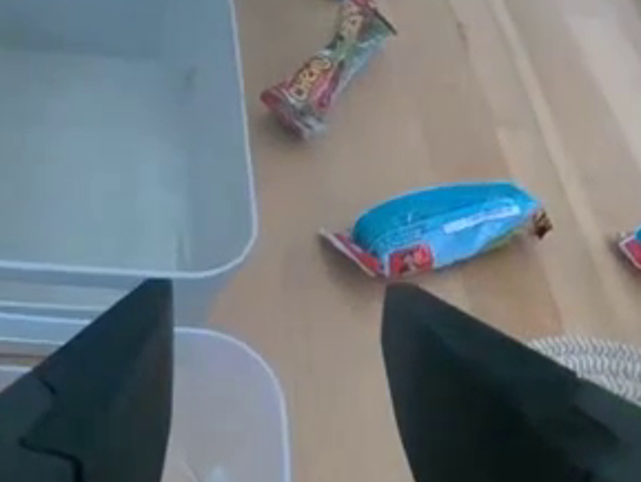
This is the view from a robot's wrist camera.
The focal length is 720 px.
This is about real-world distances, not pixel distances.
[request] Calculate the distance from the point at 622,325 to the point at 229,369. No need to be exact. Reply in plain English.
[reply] Straight-line distance, the point at 622,325 to the point at 229,369: 24 cm.
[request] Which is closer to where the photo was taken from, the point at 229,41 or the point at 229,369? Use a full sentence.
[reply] Of the point at 229,41 and the point at 229,369, the shallower in depth is the point at 229,369.
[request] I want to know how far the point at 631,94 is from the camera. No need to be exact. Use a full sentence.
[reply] The camera sees the point at 631,94 at a depth of 52 cm.
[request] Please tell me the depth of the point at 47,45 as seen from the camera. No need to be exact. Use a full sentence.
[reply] In camera coordinates, the point at 47,45 has a depth of 37 cm.
